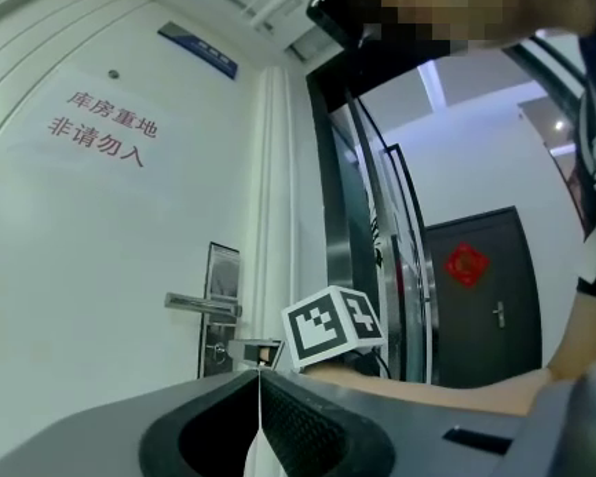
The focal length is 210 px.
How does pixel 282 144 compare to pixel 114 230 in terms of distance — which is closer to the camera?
pixel 114 230

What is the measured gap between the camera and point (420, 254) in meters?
1.33

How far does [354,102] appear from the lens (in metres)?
0.95

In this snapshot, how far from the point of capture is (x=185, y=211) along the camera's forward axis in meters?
0.36

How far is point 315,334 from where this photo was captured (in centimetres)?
18.8

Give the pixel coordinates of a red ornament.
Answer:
(467, 265)

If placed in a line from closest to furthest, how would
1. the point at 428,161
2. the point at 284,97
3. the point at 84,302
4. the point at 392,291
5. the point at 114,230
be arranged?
1. the point at 84,302
2. the point at 114,230
3. the point at 392,291
4. the point at 284,97
5. the point at 428,161

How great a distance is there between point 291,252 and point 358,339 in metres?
0.34

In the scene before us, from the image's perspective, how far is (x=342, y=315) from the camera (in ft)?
0.61

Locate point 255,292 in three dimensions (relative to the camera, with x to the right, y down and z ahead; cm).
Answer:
(-8.5, 11.1, 40.5)

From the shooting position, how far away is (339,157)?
870 millimetres

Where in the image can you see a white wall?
[470,170]

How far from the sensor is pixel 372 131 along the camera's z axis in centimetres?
140.9

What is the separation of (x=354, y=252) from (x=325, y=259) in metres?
0.10

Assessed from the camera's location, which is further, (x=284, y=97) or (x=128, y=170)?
(x=284, y=97)

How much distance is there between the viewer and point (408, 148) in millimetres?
3540

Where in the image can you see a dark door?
[492,315]

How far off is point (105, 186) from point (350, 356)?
0.42 metres

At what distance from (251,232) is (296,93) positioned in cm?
86.6

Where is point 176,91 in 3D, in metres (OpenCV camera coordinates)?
(-0.276, -0.380, 0.416)
